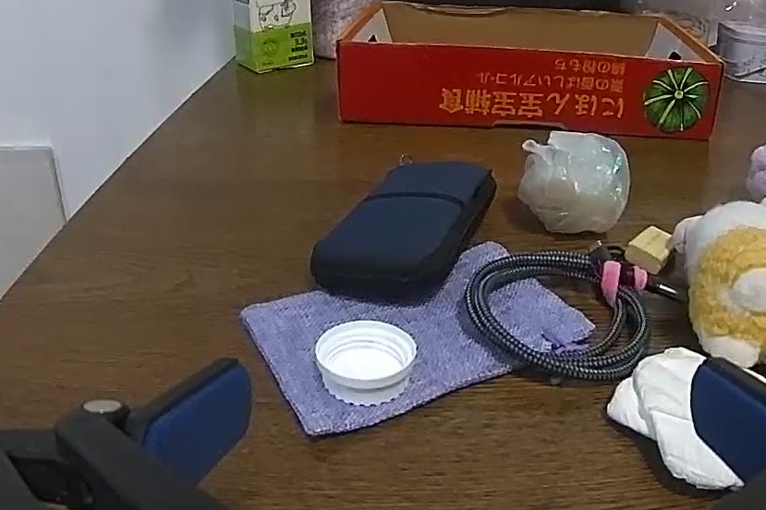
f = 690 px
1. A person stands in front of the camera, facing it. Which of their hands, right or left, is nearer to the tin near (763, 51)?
left
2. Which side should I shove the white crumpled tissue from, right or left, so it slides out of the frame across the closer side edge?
left
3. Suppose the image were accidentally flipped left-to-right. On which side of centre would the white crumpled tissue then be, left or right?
left
